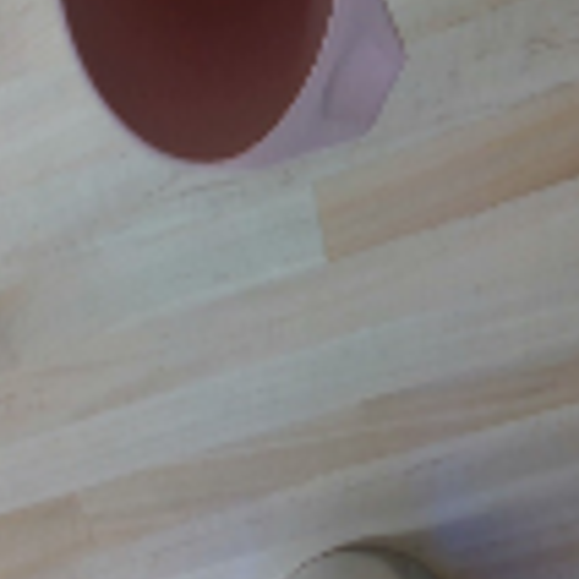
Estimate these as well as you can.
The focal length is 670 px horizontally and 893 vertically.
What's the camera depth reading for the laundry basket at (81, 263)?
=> I can't see the laundry basket here.
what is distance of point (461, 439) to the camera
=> Approx. 0.372 meters.
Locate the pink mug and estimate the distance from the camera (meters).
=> (215, 35), 0.244 meters
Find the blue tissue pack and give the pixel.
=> I can't answer that: there isn't a blue tissue pack in the photo.
